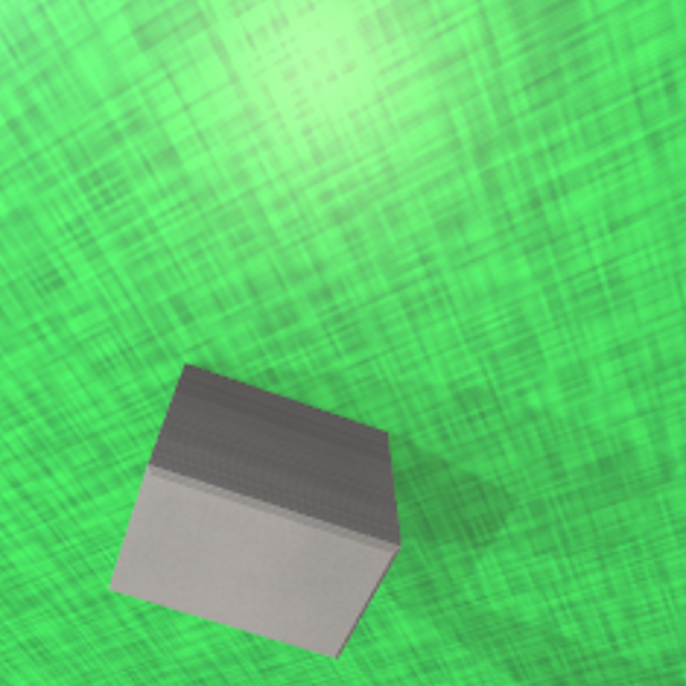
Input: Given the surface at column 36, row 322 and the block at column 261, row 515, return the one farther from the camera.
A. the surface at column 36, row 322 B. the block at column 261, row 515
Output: A
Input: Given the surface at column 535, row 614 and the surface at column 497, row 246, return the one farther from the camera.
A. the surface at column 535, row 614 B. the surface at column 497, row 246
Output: A
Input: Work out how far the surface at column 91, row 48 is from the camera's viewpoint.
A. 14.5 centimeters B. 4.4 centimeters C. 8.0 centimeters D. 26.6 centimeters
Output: A
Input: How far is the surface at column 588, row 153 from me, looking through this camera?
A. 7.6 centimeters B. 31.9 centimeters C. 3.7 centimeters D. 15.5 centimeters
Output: D
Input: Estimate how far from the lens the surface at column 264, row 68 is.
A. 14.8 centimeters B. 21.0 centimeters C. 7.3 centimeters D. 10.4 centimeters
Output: A
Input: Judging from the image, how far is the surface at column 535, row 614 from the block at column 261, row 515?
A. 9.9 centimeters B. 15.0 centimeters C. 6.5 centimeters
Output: A
